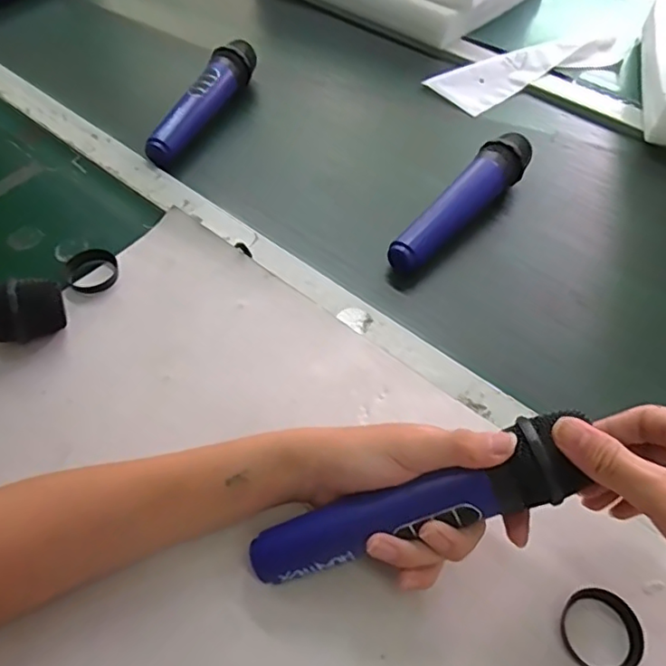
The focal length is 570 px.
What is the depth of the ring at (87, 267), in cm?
48.9
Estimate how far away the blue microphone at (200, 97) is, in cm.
62.2
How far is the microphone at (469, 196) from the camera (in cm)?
53.5
